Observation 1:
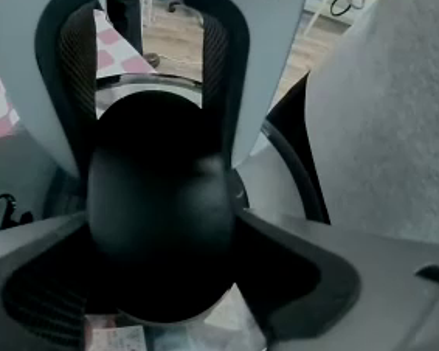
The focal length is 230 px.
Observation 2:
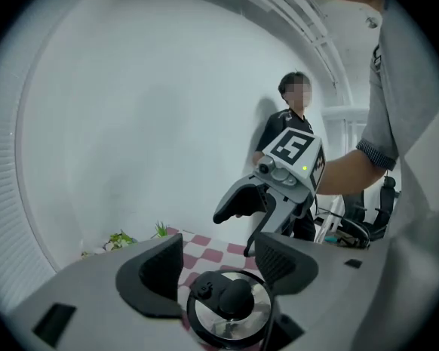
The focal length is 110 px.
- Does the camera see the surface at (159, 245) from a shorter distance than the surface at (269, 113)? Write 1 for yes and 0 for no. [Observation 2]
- 1
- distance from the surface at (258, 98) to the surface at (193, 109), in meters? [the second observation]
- Just about 0.522 metres.
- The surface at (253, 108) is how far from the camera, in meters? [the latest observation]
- 0.741 metres, roughly.
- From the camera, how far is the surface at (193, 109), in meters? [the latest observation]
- 0.560 metres or so.
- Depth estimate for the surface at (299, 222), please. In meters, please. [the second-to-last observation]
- About 0.088 metres.
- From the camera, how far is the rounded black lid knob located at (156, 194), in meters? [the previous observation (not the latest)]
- Approximately 0.088 metres.
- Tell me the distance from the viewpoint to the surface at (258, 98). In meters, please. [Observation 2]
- About 0.746 metres.
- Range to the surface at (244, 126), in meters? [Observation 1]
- 0.117 metres or so.
